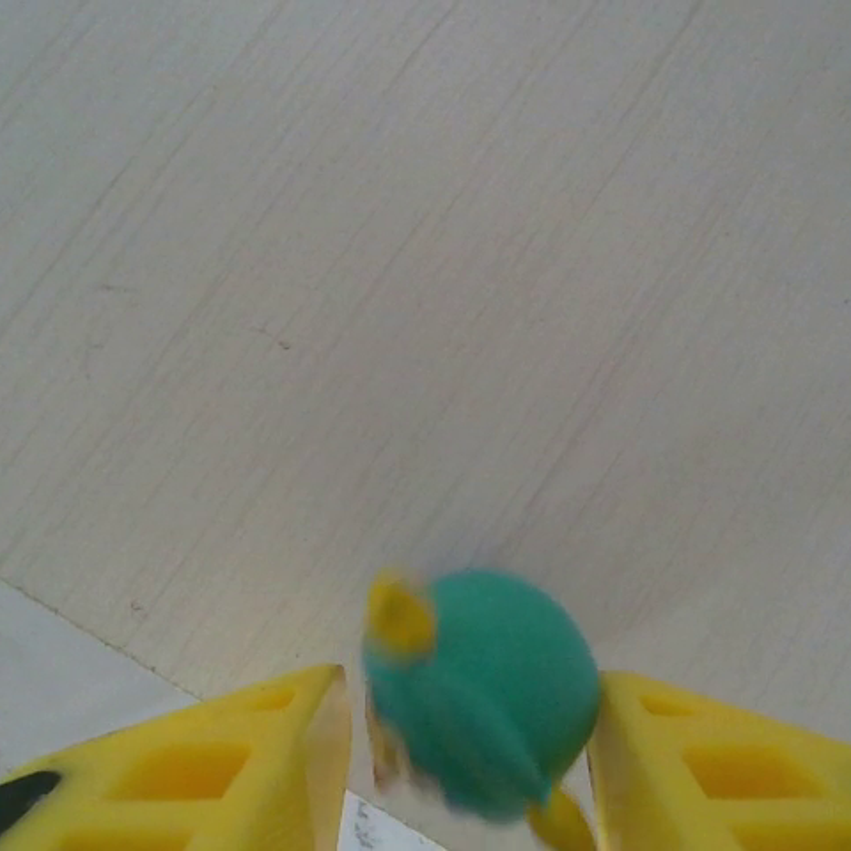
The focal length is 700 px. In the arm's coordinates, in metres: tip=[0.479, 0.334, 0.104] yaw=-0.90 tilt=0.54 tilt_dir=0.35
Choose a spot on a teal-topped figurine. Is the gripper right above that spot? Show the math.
Teal-topped figurine: pixel (479, 669)
Where the gripper would land: (470, 700)
Offset right in the picture: about -0.002 m
Offset up in the picture: about 0.008 m
Picture right, in the arm's axes = (cos(yaw), sin(yaw)) = (cos(-0.90), sin(-0.90)) = (0.622, -0.783)
Picture up, in the arm's axes = (-sin(yaw), cos(yaw)) = (0.783, 0.622)
Move = offset right * picture right + offset up * picture up = -0.002 * (0.622, -0.783) + 0.008 * (0.783, 0.622) = (0.005, 0.007) m
New position = tip + move = (0.479, 0.334) + (0.005, 0.007) = (0.484, 0.341) m
Length of the move = sqrt(0.005^2 + 0.007^2) = 0.009 m
Lined up (within 0.02 m)? 0.009 < 0.02, so yes
